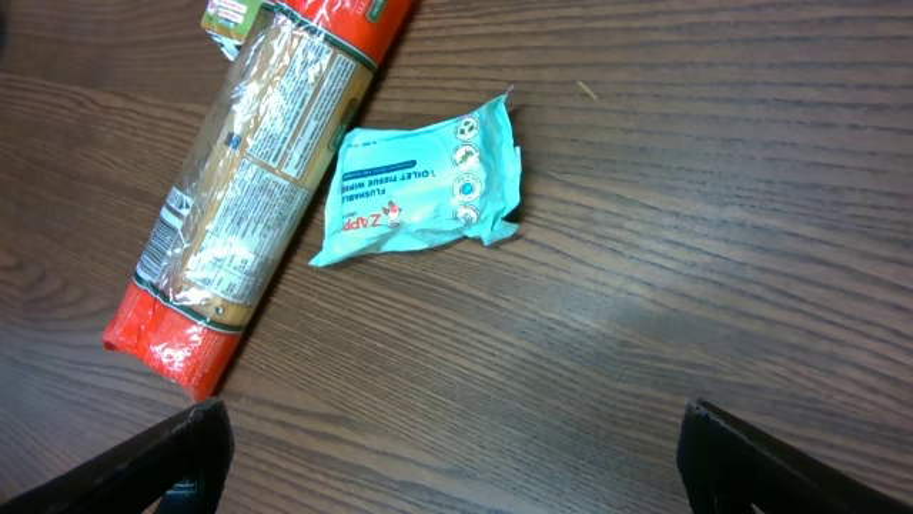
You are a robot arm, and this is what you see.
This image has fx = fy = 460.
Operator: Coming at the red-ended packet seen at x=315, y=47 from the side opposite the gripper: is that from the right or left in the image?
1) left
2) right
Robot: 1) left
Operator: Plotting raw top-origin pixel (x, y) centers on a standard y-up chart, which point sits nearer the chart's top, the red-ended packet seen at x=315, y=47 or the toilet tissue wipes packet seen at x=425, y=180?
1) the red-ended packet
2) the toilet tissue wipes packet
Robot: 2) the toilet tissue wipes packet
